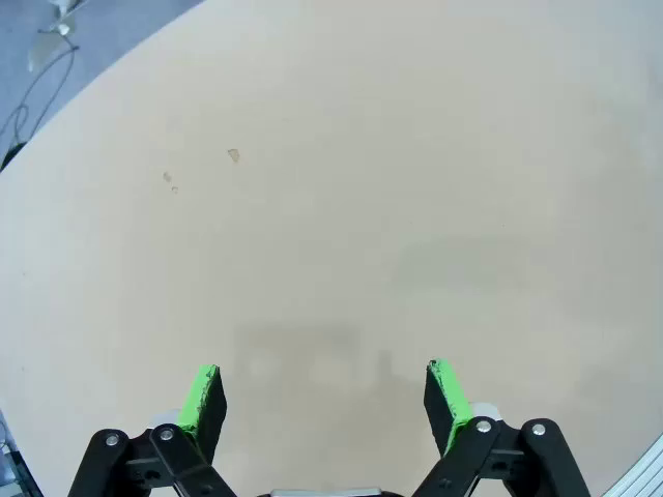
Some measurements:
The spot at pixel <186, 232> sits 27 cm from the camera.
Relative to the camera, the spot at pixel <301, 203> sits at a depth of 27 cm.
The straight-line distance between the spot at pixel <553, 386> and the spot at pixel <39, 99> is 217 cm.
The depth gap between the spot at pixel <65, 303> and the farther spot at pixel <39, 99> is 102 cm.
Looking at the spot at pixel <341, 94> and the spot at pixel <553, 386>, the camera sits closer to the spot at pixel <553, 386>.
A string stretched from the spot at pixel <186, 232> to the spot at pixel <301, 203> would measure 9 cm.
